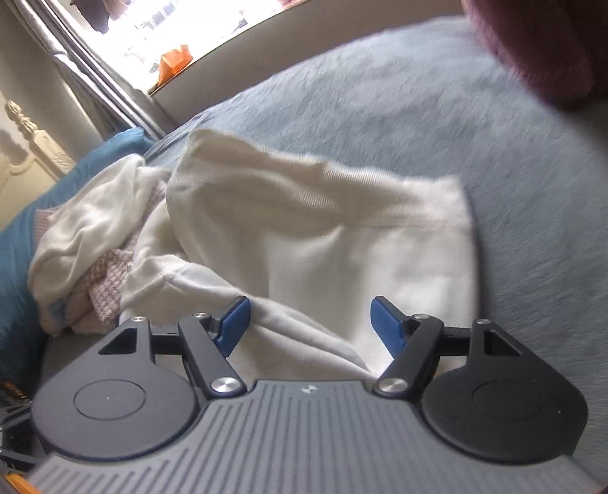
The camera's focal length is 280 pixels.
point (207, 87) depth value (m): 1.339
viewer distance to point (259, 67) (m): 1.251
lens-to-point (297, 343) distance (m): 0.131
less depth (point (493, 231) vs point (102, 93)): point (493, 231)
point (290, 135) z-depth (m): 0.427
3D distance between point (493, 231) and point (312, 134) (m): 0.287
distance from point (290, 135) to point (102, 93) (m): 1.438
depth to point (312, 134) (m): 0.400
